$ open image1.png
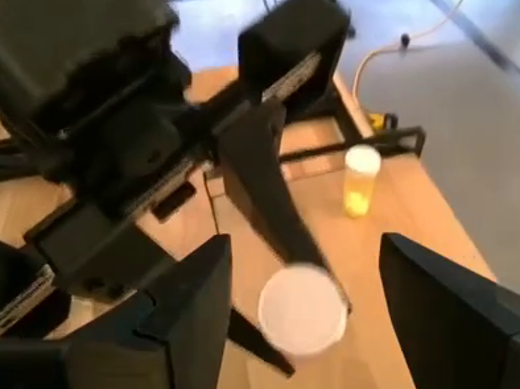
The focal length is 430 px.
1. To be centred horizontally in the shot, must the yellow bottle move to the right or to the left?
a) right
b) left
b)
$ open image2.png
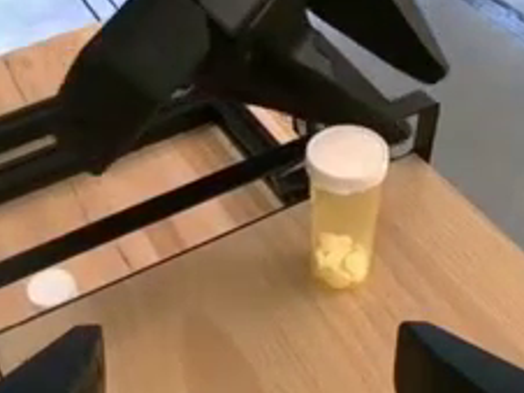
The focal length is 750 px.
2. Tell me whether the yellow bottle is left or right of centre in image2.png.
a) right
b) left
a)
